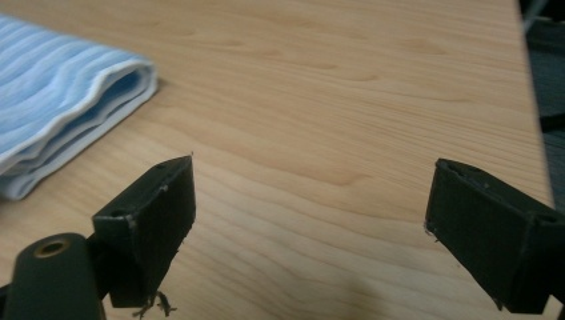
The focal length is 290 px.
Query: How far away from the viewer does the spot at (380, 244) sit? Report lengths in mm.
Result: About 135 mm.
Query: How far away from the viewer does the spot at (39, 248) sit? Report lengths in mm.
Result: About 59 mm.
Query: How far away from the viewer does the spot at (220, 142) sit? Report lengths in mm.
Result: About 175 mm.
Query: How far away from the viewer does the spot at (199, 115) sit? Report lengths in mm.
Result: About 190 mm.
